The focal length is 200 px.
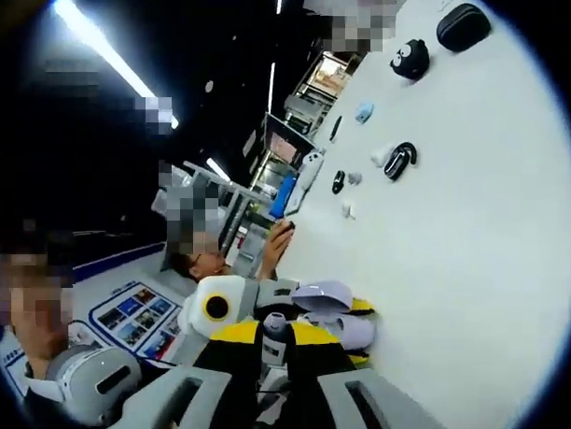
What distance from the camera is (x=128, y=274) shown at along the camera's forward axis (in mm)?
1648

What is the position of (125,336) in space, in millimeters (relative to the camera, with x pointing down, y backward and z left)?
(901, -895, 1213)

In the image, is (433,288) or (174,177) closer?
(433,288)

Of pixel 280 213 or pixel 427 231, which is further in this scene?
pixel 280 213

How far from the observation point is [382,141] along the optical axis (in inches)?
9.16

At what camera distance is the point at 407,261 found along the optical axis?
0.364 ft

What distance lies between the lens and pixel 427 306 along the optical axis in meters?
0.077

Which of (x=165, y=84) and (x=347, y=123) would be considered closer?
(x=347, y=123)

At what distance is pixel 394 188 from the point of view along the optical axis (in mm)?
166

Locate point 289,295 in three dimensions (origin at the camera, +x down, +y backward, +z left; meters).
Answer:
(0.073, -0.166, -0.004)

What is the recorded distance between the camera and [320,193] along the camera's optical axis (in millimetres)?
461

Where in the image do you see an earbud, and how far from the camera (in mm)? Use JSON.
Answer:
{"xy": [274, 328], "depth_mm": 105}

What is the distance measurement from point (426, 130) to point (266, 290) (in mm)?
228

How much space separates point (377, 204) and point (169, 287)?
8.232 ft

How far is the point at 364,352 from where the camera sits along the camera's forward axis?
94 mm

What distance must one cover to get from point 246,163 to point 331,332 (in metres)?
5.754

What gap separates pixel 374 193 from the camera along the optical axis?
200 millimetres
